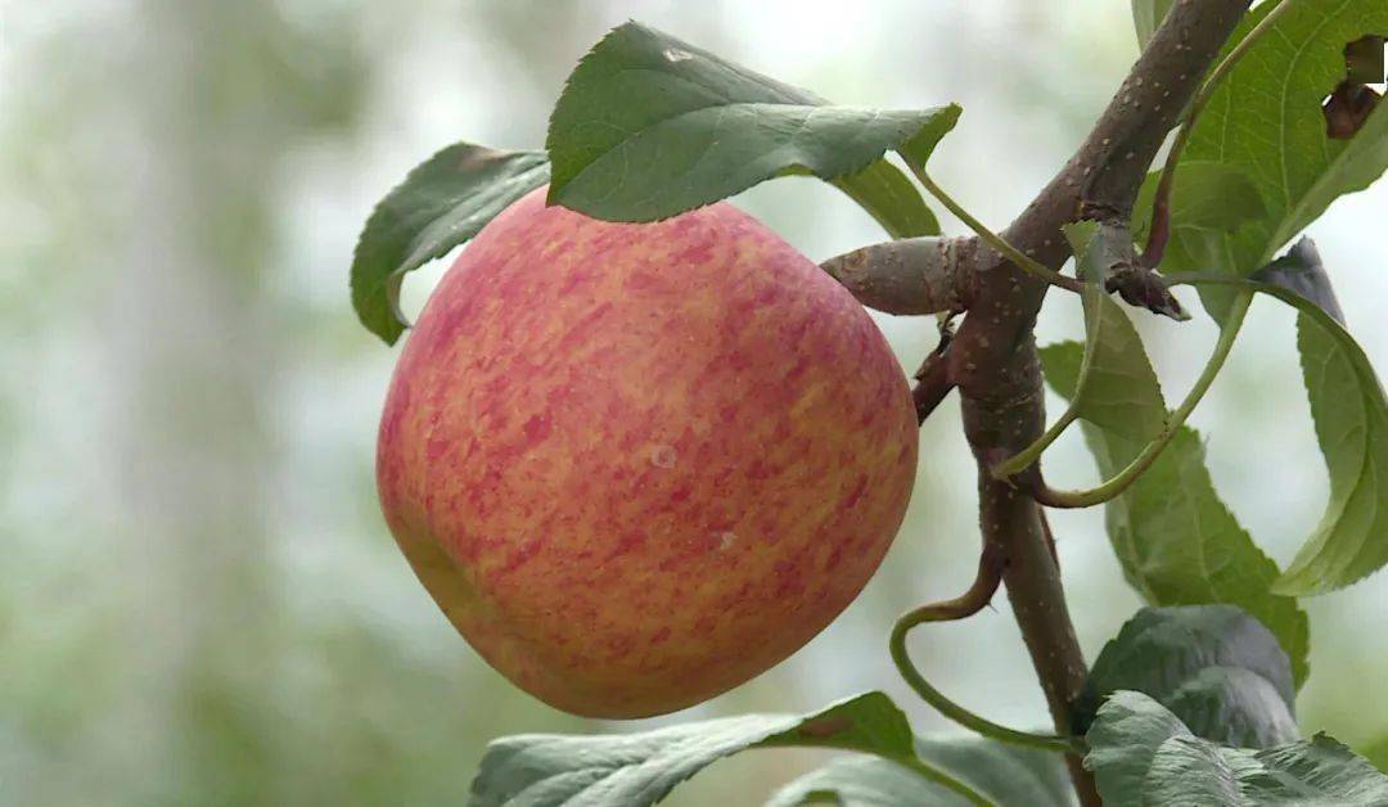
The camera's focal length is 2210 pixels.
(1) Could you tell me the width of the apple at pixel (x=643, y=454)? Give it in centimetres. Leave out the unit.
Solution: 7.9
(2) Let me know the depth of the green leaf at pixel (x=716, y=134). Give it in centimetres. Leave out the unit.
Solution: 29.6
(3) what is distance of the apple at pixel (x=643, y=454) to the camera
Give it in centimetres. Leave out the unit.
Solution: 32.0
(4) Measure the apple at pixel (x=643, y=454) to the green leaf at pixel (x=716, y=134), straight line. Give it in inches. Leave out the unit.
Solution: 2.0
